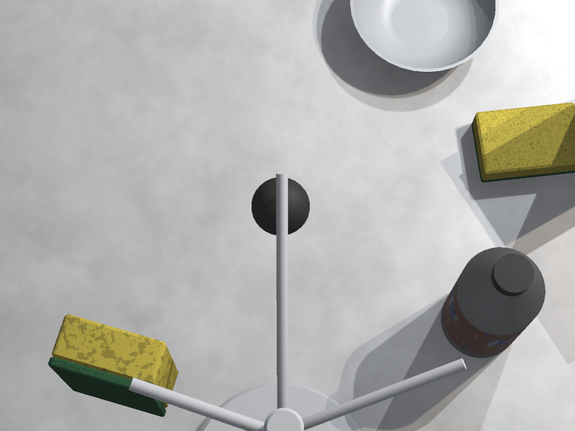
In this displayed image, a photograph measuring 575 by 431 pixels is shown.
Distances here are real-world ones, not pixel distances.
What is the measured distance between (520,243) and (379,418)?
201 mm

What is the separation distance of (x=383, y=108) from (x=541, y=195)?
0.162 m

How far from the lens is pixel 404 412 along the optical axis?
3.644 feet

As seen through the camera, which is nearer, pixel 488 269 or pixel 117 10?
pixel 488 269

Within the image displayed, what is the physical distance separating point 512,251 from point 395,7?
0.989 feet

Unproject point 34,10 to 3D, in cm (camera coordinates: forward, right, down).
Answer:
(121.2, -23.4, -19.0)

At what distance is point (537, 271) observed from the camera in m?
1.020

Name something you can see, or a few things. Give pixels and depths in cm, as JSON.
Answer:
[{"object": "ball", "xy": [268, 206], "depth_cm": 86.8}]

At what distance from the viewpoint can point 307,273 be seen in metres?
1.144

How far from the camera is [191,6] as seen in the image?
121.5 cm

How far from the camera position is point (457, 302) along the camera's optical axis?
1.037 meters

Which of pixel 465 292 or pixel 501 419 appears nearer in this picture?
pixel 465 292

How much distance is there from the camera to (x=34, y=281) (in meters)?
1.139

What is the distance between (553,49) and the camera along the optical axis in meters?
1.207

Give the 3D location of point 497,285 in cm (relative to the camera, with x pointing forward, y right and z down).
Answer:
(97.5, 15.6, 5.2)

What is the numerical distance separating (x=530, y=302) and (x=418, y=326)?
0.151m

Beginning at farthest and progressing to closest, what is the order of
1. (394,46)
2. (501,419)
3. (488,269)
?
(394,46), (501,419), (488,269)

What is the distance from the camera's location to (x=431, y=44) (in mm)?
1203
